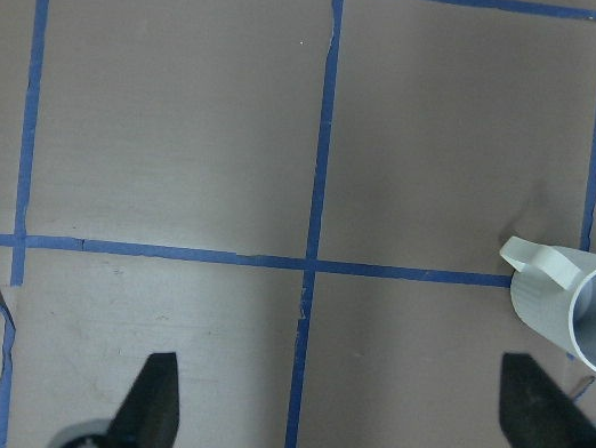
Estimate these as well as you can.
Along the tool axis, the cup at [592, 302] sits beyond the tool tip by 0.300 m.
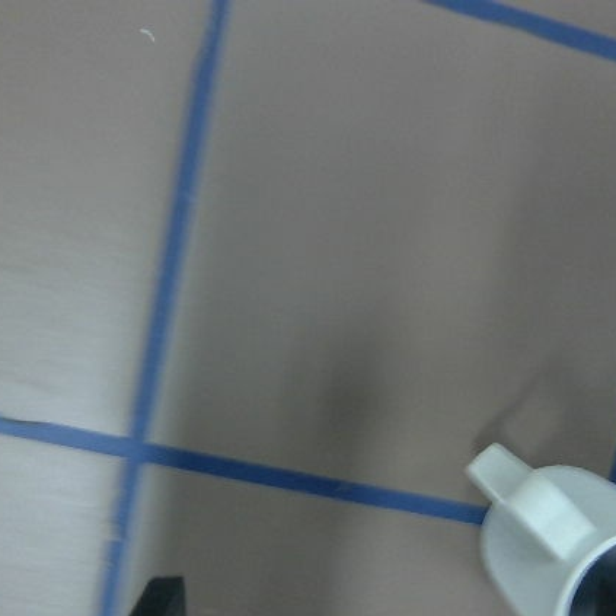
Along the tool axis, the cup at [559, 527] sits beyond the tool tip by 0.097 m.
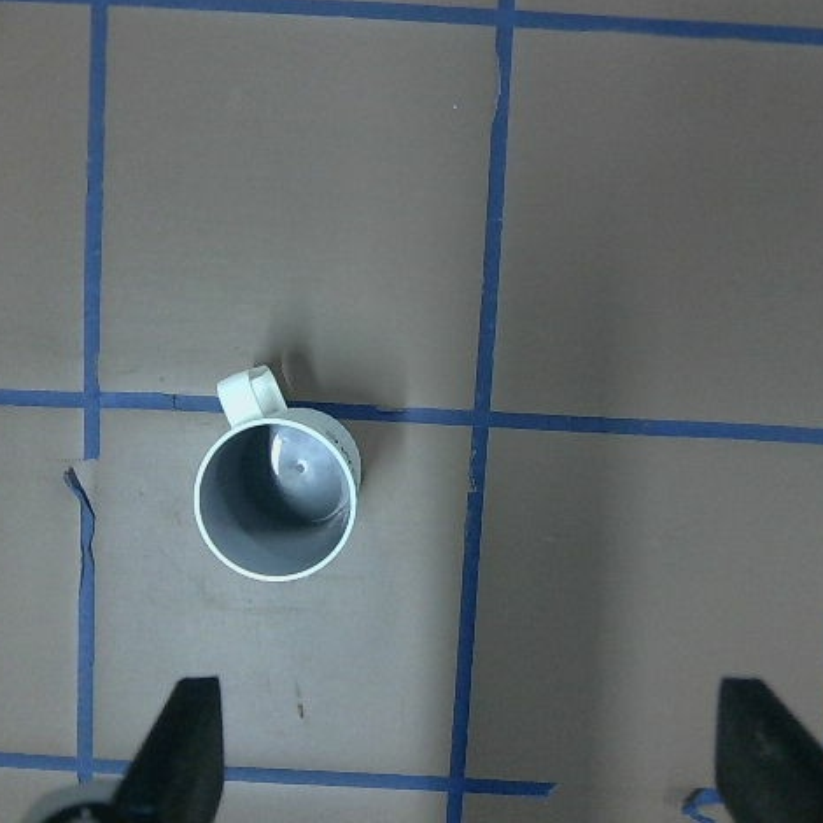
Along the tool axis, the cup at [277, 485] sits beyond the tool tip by 0.345 m.
